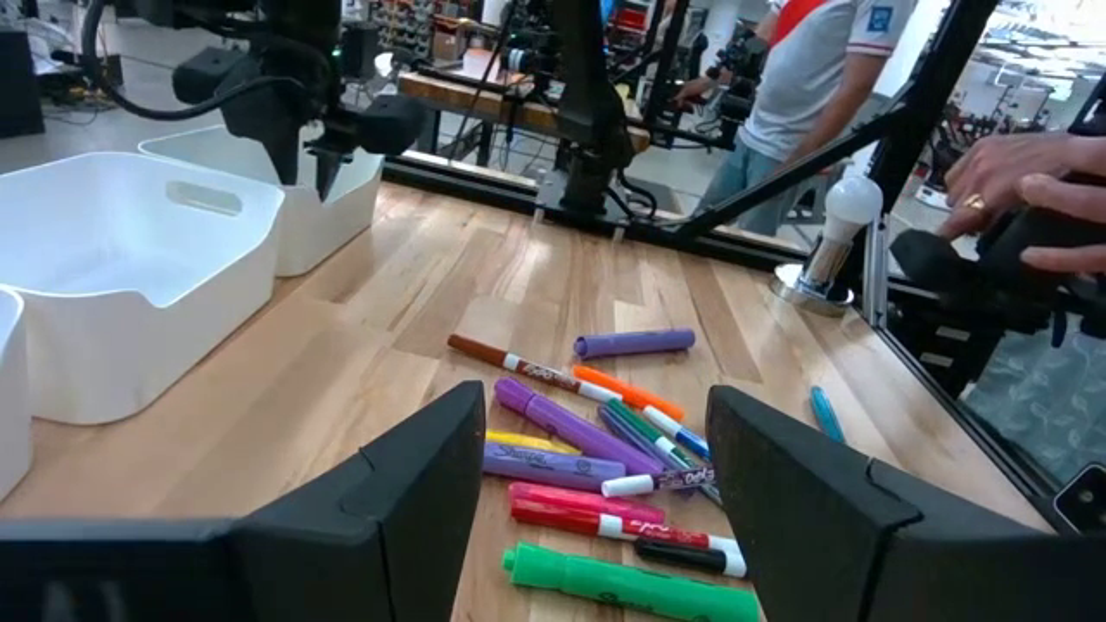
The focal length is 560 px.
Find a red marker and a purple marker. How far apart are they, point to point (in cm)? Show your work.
Red marker: at (571, 519), depth ≈ 28.9 cm
Purple marker: at (531, 405), depth ≈ 36.4 cm
Gap across the image ≈ 5.3 cm
Depth gap = 36.4 - 28.9 = 7.5 cm
Distance = √(gap across the image² + depth gap²) = √(5.3² + 7.5²) = 9.2 cm
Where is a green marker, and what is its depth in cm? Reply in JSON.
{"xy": [674, 596], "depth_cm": 25.4}
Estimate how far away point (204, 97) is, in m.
0.42
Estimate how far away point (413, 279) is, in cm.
51.3
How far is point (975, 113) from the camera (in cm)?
325.4
